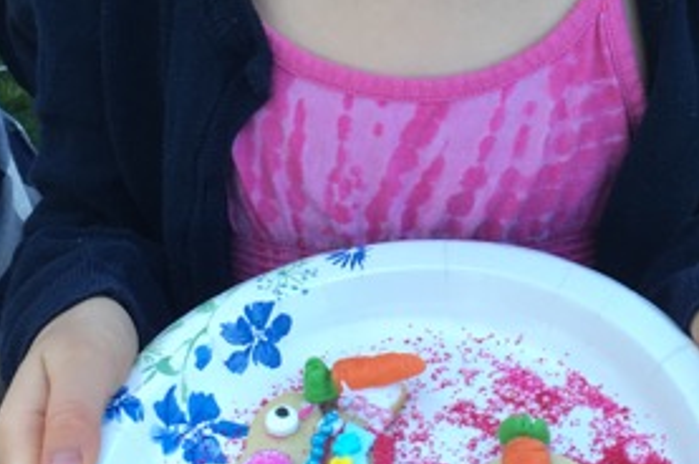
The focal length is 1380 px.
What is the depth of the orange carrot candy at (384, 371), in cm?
44.6
